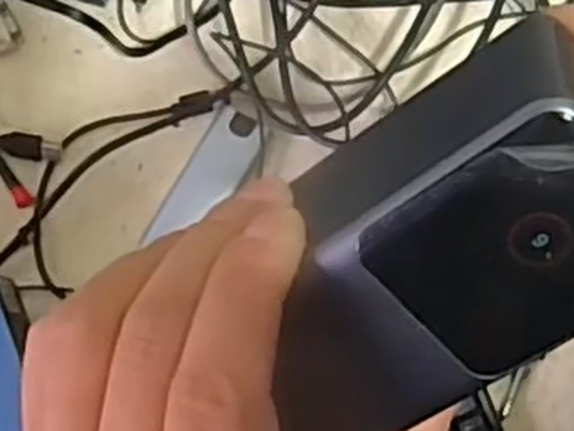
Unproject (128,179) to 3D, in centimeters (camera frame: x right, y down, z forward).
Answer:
(-9.8, -2.3, 63.2)

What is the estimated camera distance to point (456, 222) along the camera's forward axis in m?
0.19

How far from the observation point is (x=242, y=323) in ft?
0.63

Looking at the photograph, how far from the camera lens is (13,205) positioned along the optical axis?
632 mm

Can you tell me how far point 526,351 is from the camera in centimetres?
20.3

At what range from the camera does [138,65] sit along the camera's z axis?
63.8 centimetres

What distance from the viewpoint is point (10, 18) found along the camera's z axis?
0.64 meters

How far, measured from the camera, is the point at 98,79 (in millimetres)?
642

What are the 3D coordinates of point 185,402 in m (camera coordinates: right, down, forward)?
(-0.019, 0.037, 0.190)

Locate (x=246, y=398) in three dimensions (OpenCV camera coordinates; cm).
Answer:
(-0.7, 3.6, 18.9)

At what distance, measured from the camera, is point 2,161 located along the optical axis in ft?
2.08

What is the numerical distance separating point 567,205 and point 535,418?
17.05 inches

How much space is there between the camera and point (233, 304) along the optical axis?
0.19 meters
